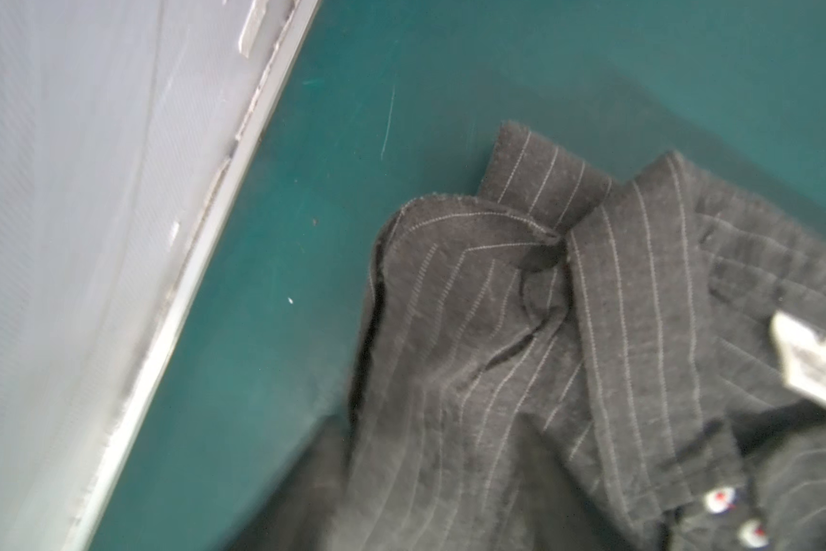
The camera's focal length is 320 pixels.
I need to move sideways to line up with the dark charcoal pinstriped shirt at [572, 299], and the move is 58 millimetres to the right.
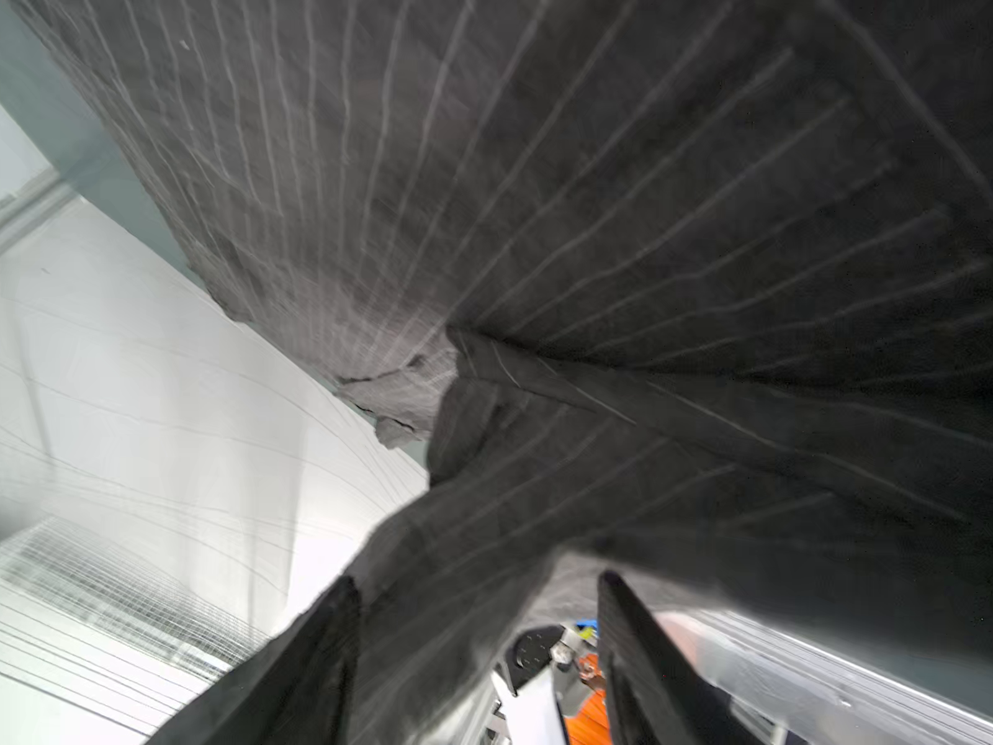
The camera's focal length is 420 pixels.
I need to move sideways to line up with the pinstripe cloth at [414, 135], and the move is 10 millimetres to the left.
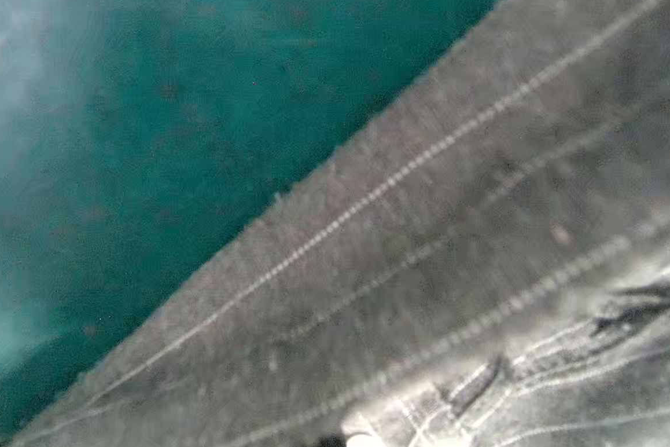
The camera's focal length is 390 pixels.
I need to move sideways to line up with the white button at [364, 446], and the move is 17 millimetres to the right.
